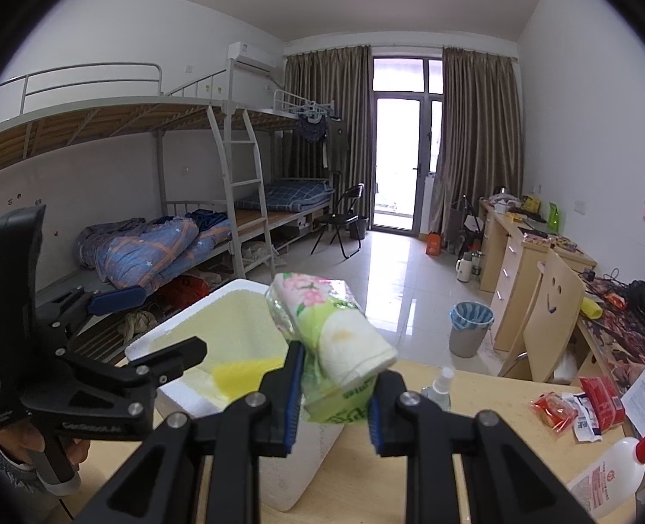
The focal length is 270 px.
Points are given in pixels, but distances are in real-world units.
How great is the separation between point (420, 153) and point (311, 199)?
1.591 metres

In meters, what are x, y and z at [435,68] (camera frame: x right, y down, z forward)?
(1.482, -2.662, 2.625)

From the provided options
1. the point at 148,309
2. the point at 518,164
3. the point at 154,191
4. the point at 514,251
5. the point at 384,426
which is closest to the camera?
the point at 384,426

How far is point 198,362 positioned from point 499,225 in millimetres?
2387

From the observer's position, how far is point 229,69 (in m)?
1.454

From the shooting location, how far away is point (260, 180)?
190.1 cm

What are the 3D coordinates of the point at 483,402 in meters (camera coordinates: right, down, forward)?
(0.242, 0.208, 0.305)

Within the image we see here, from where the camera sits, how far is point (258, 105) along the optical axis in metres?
3.133

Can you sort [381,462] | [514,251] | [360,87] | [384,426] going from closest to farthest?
[384,426] → [381,462] → [514,251] → [360,87]

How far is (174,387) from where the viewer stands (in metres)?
0.159

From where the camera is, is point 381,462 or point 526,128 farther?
point 526,128

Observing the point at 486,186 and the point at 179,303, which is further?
the point at 486,186

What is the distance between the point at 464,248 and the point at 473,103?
1.877m

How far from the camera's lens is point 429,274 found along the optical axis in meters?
2.450

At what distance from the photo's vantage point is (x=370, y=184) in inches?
137.56

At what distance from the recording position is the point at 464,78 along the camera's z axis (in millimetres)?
2397

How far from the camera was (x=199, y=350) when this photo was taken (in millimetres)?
139

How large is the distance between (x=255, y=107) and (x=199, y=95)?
1055mm

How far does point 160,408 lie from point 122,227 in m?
2.091

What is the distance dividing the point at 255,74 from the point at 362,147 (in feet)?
6.032

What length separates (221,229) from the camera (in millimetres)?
1777

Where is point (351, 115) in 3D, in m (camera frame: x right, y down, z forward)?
(0.376, -1.993, 3.195)

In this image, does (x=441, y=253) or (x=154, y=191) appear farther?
(x=441, y=253)
